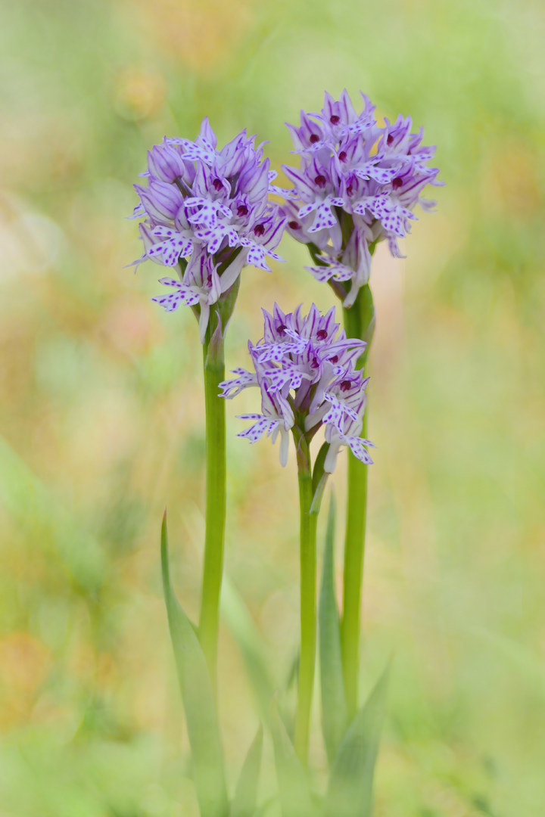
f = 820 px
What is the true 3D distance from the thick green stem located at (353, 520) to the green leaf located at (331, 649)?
29 millimetres.
